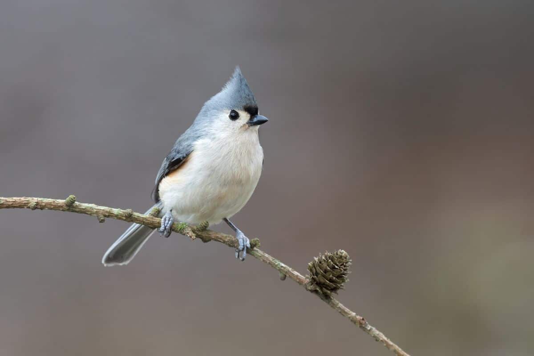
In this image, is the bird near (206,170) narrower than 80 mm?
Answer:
Yep
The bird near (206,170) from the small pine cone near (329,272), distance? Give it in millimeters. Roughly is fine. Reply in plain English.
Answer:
Approximately 155 mm.
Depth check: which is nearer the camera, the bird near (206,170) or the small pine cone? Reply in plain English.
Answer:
It looks like the small pine cone is nearer.
